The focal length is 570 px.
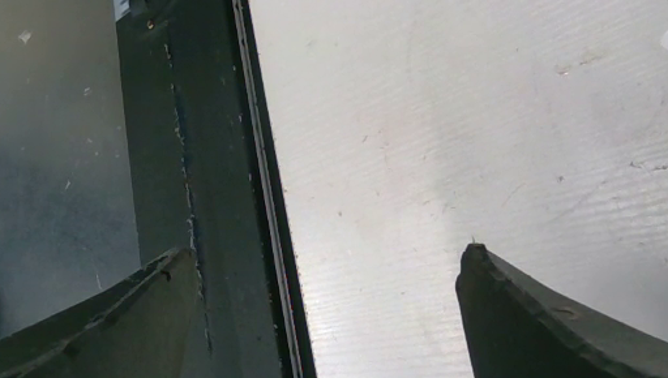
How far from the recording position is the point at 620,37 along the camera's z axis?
273 millimetres

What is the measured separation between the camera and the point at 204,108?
0.432 meters

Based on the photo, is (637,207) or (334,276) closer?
(637,207)

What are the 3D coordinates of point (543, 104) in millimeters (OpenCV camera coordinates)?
(108, -44, 292)

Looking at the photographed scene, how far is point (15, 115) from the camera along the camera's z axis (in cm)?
59.9

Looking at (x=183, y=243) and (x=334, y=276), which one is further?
(x=183, y=243)

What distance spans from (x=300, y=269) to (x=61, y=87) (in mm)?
340

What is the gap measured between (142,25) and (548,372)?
0.471m

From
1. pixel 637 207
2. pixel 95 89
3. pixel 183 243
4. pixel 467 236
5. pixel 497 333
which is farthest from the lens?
pixel 95 89

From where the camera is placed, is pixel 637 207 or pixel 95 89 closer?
pixel 637 207

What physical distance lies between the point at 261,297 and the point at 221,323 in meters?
0.044

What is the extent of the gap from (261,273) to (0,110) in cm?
42.0

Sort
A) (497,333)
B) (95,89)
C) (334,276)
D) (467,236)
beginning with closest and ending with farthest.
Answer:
(497,333) → (467,236) → (334,276) → (95,89)

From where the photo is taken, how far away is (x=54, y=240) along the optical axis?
538mm

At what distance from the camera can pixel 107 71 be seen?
1.671 feet

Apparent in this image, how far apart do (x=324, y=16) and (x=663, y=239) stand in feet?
0.789

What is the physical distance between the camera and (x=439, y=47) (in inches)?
12.87

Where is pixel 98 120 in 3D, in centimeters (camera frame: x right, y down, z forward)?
(-21.5, -6.2, 51.2)

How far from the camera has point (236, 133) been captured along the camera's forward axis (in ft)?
1.350

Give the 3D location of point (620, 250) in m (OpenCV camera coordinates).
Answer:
(0.136, 0.030, 0.267)

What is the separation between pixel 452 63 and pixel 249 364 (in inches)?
9.44

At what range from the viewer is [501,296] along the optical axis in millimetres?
112

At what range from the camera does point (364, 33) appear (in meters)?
0.357
